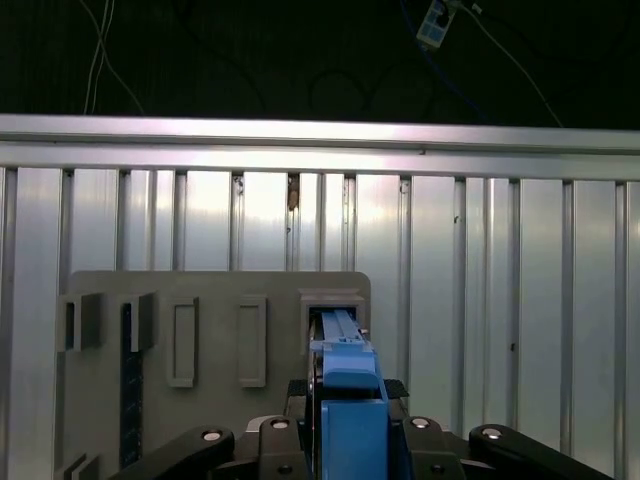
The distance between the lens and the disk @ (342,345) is 14.6 centimeters.
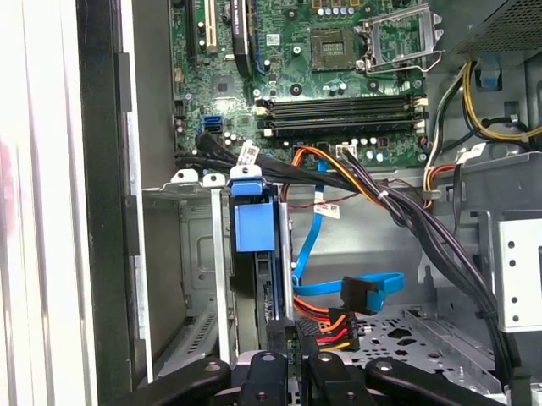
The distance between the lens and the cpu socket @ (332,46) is 32.9 centimeters.
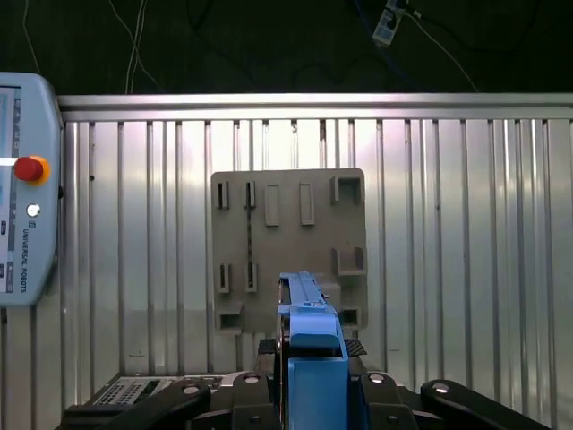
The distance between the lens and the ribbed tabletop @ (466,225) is 49.9 centimeters.
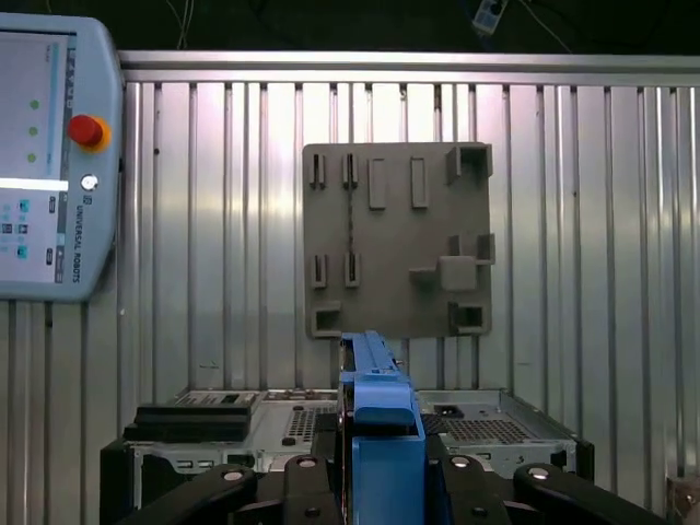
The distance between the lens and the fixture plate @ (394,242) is 48.3 centimeters.
